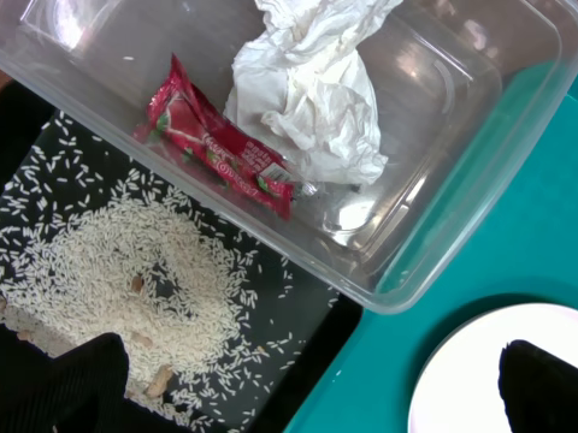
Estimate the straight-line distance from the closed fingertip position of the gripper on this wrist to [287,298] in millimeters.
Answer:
207

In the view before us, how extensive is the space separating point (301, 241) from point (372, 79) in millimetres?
131

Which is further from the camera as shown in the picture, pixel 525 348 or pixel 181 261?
pixel 181 261

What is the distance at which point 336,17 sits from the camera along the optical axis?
218 millimetres

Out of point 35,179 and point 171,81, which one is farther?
point 35,179

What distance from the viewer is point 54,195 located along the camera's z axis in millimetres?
293

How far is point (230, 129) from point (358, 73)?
0.09m

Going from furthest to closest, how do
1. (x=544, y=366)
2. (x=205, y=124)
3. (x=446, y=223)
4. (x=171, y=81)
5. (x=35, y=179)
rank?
(x=35, y=179) → (x=171, y=81) → (x=205, y=124) → (x=446, y=223) → (x=544, y=366)

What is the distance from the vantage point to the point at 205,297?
299 mm

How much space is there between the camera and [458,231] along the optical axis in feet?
0.64

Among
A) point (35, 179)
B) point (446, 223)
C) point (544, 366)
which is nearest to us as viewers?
point (544, 366)

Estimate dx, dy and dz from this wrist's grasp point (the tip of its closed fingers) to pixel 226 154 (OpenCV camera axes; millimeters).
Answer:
(-41, -70, 136)

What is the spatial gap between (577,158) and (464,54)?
121 millimetres

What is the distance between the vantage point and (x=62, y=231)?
0.29 m

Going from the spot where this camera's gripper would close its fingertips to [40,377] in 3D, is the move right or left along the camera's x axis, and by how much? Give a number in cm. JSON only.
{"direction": "left", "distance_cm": 5.0}

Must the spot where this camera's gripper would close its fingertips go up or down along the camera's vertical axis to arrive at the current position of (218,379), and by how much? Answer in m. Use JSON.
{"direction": "down", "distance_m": 0.092}

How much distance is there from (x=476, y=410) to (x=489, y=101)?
0.24m

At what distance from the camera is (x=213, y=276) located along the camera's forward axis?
0.30 metres

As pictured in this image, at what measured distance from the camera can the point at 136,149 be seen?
0.630 feet

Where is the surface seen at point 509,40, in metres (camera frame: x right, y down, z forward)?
(0.134, -0.107, 0.227)

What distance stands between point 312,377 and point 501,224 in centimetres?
18.7

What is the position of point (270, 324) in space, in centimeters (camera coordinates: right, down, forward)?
(-1.4, 8.3, 30.1)

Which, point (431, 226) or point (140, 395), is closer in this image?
point (431, 226)

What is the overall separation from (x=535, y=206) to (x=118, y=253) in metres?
0.32

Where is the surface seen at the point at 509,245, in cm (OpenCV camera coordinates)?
(17.3, 2.3, 29.3)

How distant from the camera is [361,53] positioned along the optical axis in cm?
27.9

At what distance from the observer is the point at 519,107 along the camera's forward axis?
0.703 feet
